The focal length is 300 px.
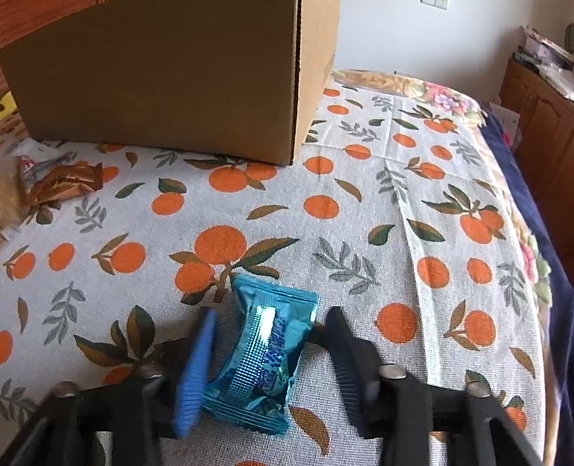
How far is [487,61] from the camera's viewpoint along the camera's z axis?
1.363 meters

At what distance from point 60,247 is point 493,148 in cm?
105.7

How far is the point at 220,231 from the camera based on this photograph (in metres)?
0.158

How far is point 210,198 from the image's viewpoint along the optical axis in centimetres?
17.5

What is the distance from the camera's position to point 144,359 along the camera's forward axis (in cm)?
10.9

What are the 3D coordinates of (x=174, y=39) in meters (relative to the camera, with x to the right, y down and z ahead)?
(-0.063, -0.112, 0.136)

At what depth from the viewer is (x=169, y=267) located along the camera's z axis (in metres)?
0.141

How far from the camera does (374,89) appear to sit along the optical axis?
986 millimetres

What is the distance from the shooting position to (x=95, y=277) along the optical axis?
0.438 ft

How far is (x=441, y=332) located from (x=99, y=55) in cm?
26.5

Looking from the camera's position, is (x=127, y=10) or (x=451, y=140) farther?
(x=451, y=140)

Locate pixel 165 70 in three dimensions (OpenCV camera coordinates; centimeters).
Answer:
(-7.4, -10.2, 15.3)

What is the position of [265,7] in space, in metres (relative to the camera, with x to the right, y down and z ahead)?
(-0.009, -0.112, 0.117)

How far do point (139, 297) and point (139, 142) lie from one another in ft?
0.453

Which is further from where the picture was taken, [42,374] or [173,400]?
[42,374]

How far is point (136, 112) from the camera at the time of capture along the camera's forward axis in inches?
7.26

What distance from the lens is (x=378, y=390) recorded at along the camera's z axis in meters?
0.070

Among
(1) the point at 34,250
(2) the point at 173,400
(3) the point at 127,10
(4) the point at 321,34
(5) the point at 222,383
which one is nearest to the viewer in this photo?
(2) the point at 173,400

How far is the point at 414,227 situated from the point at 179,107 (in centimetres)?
16.6

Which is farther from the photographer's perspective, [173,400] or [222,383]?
[222,383]

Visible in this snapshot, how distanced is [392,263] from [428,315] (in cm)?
3.3

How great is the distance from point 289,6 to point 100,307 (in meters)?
0.175

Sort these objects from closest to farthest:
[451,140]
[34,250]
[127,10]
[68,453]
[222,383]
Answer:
[68,453] → [222,383] → [127,10] → [34,250] → [451,140]
